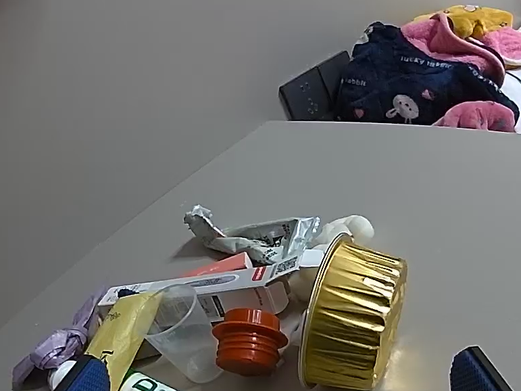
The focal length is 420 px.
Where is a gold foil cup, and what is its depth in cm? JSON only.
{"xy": [351, 318], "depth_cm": 17.5}
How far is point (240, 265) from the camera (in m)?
0.312
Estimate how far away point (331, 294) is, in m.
0.178
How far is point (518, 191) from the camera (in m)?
0.286
